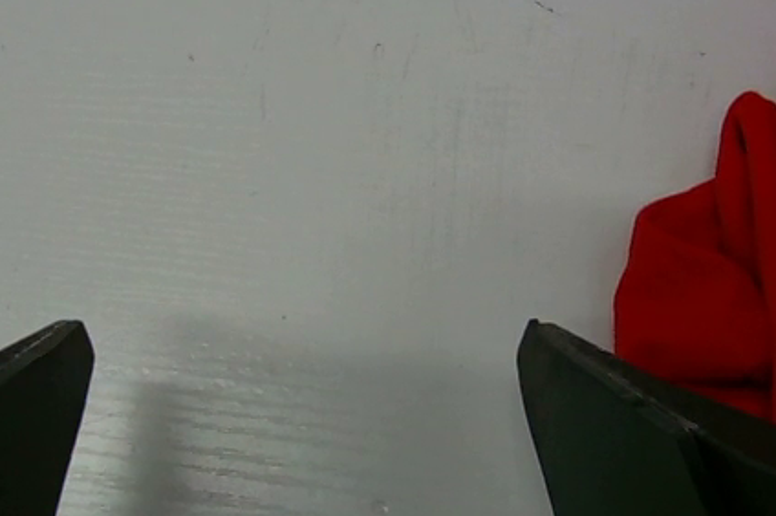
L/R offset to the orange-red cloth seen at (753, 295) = Right 10.2cm
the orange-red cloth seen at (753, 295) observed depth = 16.0cm
